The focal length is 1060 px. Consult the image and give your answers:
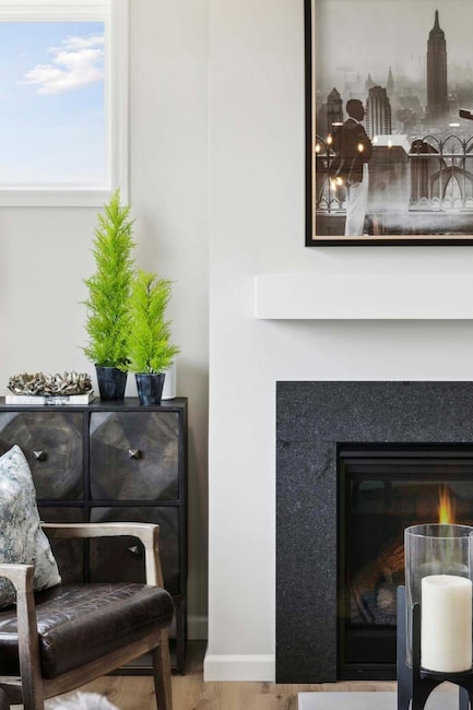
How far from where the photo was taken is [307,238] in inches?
139

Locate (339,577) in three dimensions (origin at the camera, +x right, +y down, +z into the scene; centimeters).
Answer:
(34, 75, 360)

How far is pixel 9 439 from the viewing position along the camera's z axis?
364 centimetres

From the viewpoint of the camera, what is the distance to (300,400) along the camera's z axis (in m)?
3.56

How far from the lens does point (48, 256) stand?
406 centimetres

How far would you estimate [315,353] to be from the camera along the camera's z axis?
3.57m

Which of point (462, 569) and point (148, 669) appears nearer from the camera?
point (462, 569)

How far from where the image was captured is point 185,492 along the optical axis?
3.63m

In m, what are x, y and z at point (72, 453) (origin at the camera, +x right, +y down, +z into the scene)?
(-0.56, 0.34, 3.64)

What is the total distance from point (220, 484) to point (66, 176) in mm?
1363

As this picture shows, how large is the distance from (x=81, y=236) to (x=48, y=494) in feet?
3.33

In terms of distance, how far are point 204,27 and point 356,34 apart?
741 mm

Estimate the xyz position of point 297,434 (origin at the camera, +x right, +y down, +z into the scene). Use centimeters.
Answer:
(20, 26, 356)

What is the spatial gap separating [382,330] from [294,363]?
0.32m

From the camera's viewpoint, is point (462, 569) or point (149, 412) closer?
point (462, 569)

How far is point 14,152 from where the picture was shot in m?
4.09

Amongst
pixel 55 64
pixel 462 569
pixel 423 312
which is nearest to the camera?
pixel 462 569

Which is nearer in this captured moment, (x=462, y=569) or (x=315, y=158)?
(x=462, y=569)

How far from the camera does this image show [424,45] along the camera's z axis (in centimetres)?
349

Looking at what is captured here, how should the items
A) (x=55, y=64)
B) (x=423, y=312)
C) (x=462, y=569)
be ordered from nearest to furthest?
(x=462, y=569) → (x=423, y=312) → (x=55, y=64)

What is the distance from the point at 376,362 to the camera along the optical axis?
11.7ft

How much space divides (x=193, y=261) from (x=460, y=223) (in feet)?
3.48

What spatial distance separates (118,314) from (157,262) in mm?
338
